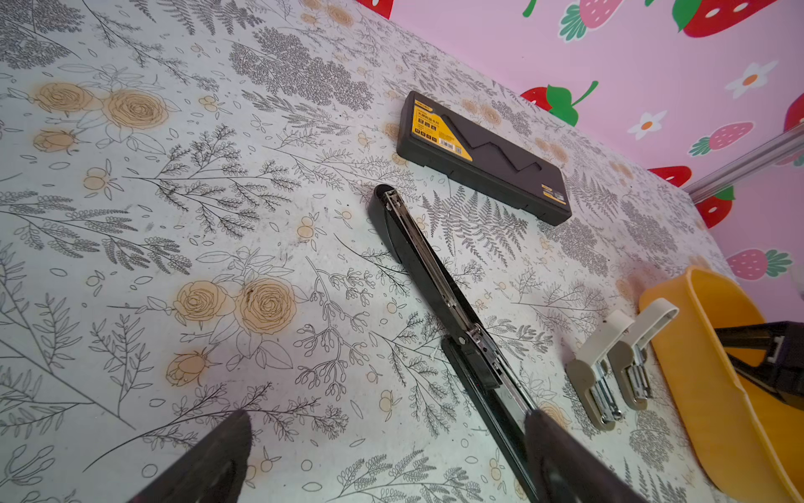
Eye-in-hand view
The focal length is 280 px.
How should I move — left/right, up/down — so the gripper aims at the black case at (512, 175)? Reply in plain English.
Answer: The alignment correction needed for the black case in the gripper's frame is 0.159 m to the right and 0.021 m up.
The yellow label at (431, 128): offset from the fingertips, in the hand frame? Reply in plain English.
Answer: Measured from the fingertips in the gripper frame, the yellow label at (431, 128) lies 0.051 m to the right, 0.072 m up and 0.294 m forward.
How far past the fingertips, in the pointing direction, is the black case? Reply in plain English.
Answer: Moving straight along its axis, the tool tip reaches the level of the black case after 0.302 m.
